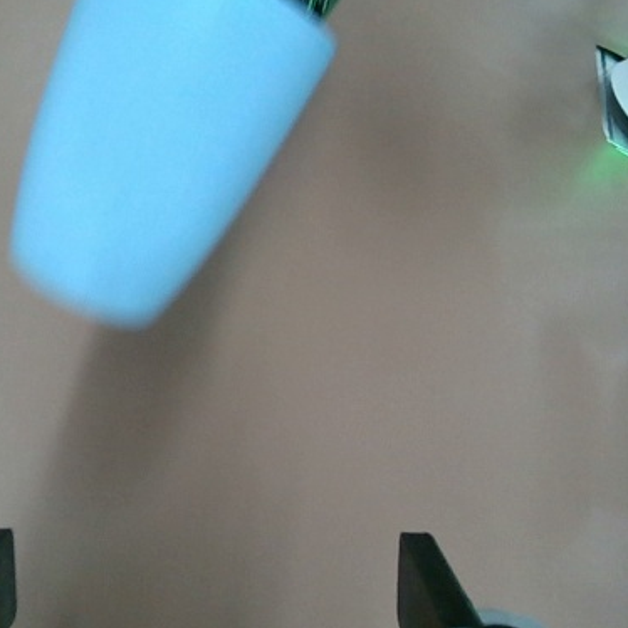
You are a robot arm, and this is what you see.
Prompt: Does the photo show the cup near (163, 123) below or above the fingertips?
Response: Above

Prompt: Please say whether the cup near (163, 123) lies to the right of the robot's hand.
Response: Nope

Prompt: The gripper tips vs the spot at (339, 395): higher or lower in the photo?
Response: Lower

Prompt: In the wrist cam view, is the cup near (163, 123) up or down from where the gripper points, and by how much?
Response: Up 11.7 centimeters

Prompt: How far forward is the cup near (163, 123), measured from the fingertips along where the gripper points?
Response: 7.3 centimeters

